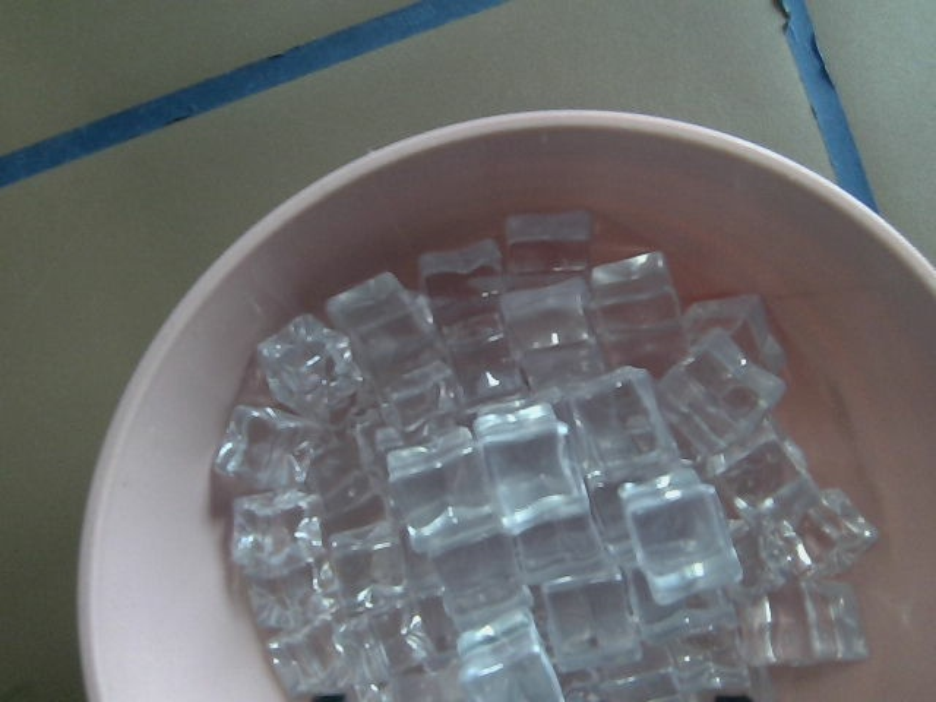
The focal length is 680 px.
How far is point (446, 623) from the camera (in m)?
0.183
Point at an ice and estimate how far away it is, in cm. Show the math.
Position in the image: (313, 373)
Endpoints: (265, 339), (355, 395)
Span in the image = sqrt((355 - 265)**2 + (395 - 339)**2) = 106 px
Actual span ~ 2.7 cm
Depth = focal length * actual span / span in the image = 680 * 2.7 / 106 = 17.3 cm
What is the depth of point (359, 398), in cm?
18.0
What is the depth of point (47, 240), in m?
0.234
